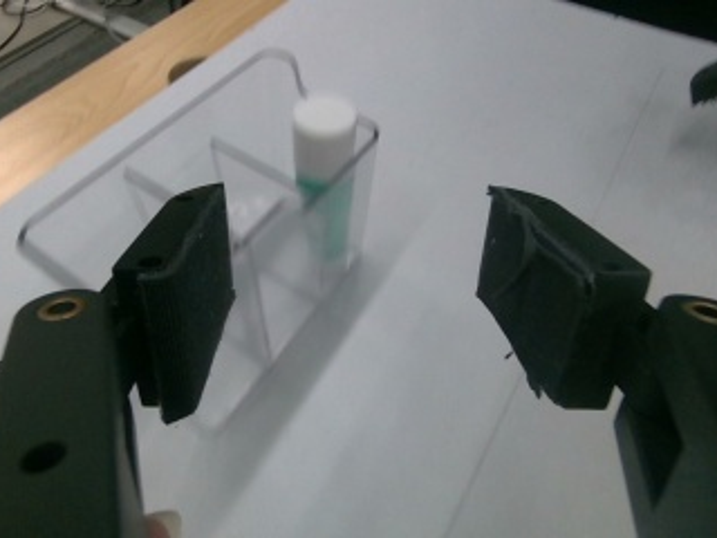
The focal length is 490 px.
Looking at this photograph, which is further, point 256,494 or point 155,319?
point 256,494

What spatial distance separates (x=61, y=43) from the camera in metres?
1.446

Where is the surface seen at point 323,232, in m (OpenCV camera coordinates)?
(-0.014, -0.015, 0.197)

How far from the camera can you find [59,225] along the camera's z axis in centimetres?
15.4

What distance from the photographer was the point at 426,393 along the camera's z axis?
0.231 meters

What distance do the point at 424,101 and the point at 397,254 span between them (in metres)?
0.137

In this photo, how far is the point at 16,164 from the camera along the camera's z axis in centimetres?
32.1

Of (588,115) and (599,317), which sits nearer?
(599,317)

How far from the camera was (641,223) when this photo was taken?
296mm

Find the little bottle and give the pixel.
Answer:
(326, 169)

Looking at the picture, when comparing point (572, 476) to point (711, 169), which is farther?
point (711, 169)

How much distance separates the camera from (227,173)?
210 millimetres

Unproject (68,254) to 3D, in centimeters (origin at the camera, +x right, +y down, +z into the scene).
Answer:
(-10.0, -0.5, 16.0)

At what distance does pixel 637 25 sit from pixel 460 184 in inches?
10.51

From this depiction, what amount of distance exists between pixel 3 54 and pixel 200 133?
1689 mm

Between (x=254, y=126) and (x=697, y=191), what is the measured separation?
277mm

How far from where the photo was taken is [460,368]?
0.781 feet

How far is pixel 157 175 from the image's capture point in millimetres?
184
